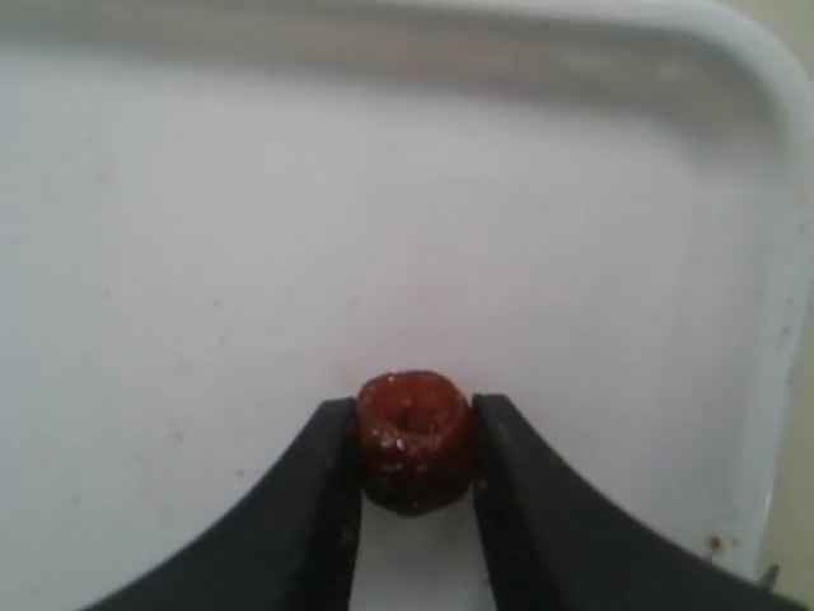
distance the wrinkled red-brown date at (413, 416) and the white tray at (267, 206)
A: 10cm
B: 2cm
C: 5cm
C
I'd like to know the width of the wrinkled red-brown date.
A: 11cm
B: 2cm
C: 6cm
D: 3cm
B
